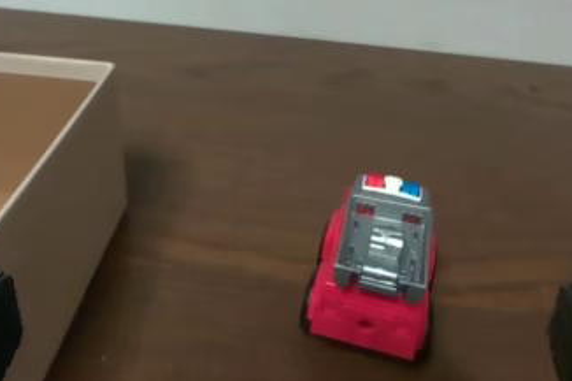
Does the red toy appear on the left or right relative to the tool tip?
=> right
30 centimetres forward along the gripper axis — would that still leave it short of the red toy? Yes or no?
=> no
